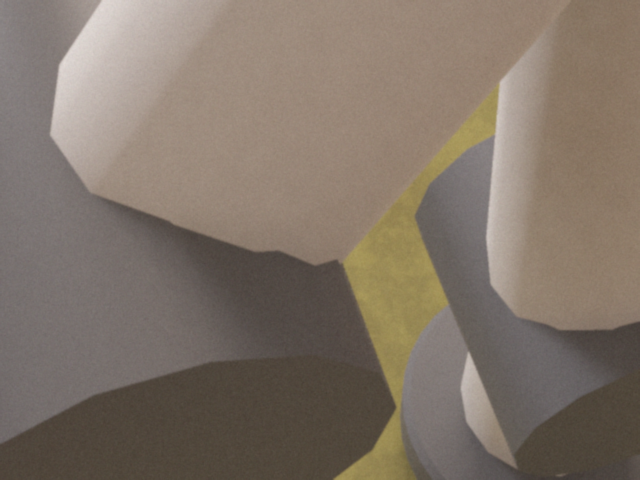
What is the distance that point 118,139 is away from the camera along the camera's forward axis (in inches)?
10.41

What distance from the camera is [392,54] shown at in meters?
0.246

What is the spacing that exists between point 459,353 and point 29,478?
1.283 ft

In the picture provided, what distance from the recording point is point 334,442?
1.007ft

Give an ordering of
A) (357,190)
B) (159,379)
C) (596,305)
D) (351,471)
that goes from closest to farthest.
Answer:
(159,379) → (357,190) → (596,305) → (351,471)

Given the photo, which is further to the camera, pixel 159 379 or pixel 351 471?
pixel 351 471

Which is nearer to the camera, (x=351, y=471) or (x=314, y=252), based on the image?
(x=314, y=252)

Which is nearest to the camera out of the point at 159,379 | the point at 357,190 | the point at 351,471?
the point at 159,379

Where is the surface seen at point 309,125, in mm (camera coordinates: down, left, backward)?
(-23, 2, -254)

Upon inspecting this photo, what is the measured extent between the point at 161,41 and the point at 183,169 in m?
0.027

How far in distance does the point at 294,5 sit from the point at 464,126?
51.9 cm

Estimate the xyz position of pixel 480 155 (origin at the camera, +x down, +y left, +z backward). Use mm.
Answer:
(-35, -66, -512)

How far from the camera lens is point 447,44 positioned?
247 millimetres

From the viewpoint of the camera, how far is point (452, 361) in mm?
634

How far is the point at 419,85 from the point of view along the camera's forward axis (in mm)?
253

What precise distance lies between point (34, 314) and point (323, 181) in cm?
6.7

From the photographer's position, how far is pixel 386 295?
2.275 feet

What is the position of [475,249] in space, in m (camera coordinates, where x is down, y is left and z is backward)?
(0.004, -0.064, -0.506)

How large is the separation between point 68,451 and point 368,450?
0.087 metres

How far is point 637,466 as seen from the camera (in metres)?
0.604

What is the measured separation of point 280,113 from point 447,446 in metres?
0.387

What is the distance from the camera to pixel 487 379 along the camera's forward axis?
50.5cm

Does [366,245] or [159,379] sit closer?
[159,379]
